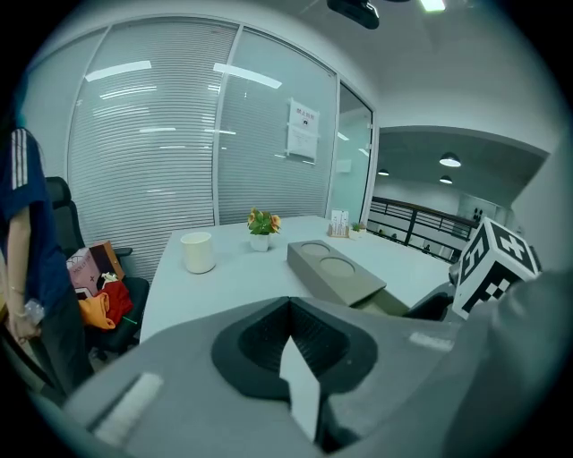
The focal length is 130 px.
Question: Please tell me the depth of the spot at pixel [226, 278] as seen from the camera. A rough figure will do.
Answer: Estimated at 0.31 m.

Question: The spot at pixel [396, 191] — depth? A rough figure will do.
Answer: It's roughly 4.70 m from the lens.

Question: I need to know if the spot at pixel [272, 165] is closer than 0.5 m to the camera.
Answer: No.

